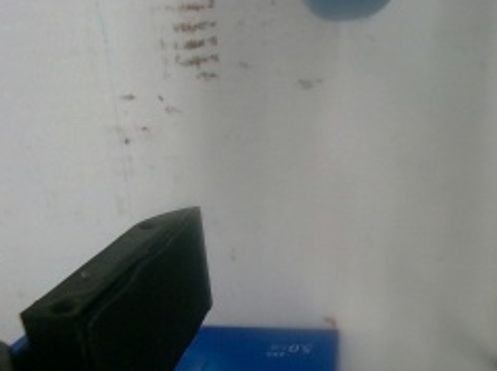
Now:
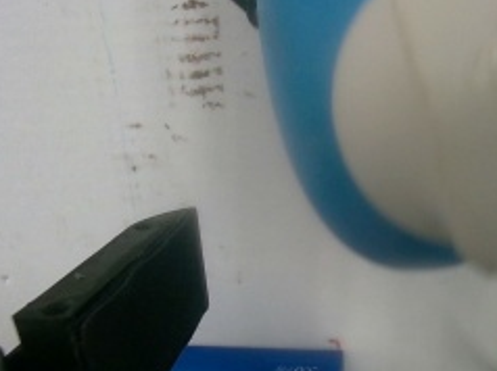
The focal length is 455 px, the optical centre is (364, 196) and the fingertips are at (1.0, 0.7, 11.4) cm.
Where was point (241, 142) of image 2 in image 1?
[236, 114]
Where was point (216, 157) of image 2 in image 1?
[210, 129]
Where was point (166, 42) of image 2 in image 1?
[160, 11]
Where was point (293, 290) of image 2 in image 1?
[288, 267]
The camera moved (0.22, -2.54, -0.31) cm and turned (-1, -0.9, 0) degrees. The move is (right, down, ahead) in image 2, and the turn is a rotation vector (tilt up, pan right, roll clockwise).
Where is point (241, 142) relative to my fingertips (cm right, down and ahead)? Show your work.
Match in image 1: (236, 114)
Lens distortion: small
Without the rotation = (236, 114) rotated by (1, 0.9, 0) degrees = (243, 106)
Disparity in y = 106 - 142 = -36 px
Pixels from centre = 106 - 196 = -90 px
Depth = (focal length * move down - pixels from centre * move ahead) / disparity = (455 * (-2.54) - (-90) * (-0.31)) / (-36) = (-1155.7 - 27.9) / (-36) = -1183.6 / (-36) = 32.9 cm
Right of the camera = (x - centre x) * depth / focal length = (241 - 364) * 32.9 / 455 = -8.9 cm
Down from the camera = (y - centre y) * depth / focal length = (142 - 196) * 32.9 / 455 = -3.9 cm
From the fingertips = (right, down, depth) - fingertips = (-8.9, -3.9, 32.9) - (1.0, 0.7, 11.4) = (-9.9, -4.6, 21.5) cm
Between the fingers? no
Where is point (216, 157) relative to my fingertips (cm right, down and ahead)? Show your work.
Match in image 1: (210, 129)
Lens distortion: small
Without the rotation = (210, 129) rotated by (1, 0.9, 0) degrees = (218, 121)
Disparity in y = 121 - 157 = -36 px
Pixels from centre = 121 - 196 = -75 px
Depth = (focal length * move down - pixels from centre * move ahead) / disparity = (455 * (-2.54) - (-75) * (-0.31)) / (-36) = (-1155.7 - 23.25) / (-36) = -1178.95 / (-36) = 32.7 cm
Right of the camera = (x - centre x) * depth / focal length = (216 - 364) * 32.7 / 455 = -10.6 cm
Down from the camera = (y - centre y) * depth / focal length = (157 - 196) * 32.7 / 455 = -2.8 cm
From the fingertips = (right, down, depth) - fingertips = (-10.6, -2.8, 32.7) - (1.0, 0.7, 11.4) = (-11.6, -3.5, 21.3) cm
Between the fingers? no
